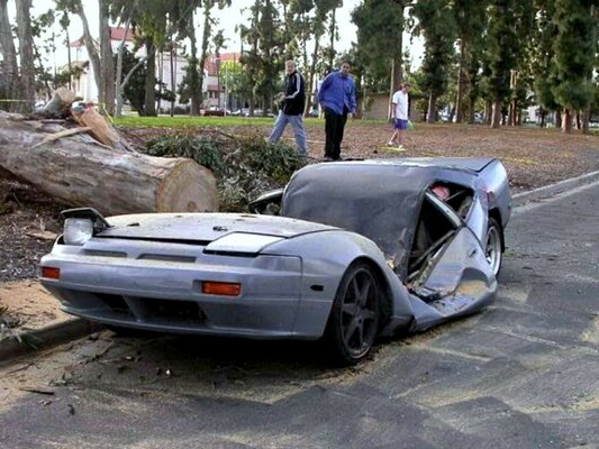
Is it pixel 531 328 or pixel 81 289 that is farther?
pixel 531 328

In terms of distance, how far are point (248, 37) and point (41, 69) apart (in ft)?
56.5

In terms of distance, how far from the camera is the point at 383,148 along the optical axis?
61.6ft

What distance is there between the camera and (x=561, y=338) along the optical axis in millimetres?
5638

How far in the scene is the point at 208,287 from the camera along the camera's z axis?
4153 mm

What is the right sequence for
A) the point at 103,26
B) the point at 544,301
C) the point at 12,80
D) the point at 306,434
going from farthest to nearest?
the point at 103,26
the point at 12,80
the point at 544,301
the point at 306,434

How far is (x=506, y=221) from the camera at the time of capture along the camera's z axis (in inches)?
304

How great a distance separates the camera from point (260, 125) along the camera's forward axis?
934 inches

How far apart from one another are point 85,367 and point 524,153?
68.4ft

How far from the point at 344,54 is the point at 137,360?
60.8 meters

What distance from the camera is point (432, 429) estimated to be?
398 cm

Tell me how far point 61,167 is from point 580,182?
44.5 ft

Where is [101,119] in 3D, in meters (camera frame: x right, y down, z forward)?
(-2.23, -1.19, 9.03)

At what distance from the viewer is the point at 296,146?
12.9m

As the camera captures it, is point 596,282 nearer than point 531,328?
No

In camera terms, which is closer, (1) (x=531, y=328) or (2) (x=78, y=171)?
(1) (x=531, y=328)

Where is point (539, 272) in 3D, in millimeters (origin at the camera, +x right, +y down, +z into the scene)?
(2357, 468, 7925)

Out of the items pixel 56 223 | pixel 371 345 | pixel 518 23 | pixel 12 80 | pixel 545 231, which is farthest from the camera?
pixel 518 23

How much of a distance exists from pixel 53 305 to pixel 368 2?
30.8 meters

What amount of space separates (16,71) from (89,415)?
21741 millimetres

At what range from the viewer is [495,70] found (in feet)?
144

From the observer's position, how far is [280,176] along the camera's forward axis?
11.1 meters

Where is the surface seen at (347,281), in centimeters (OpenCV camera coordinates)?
(28, 33, 468)
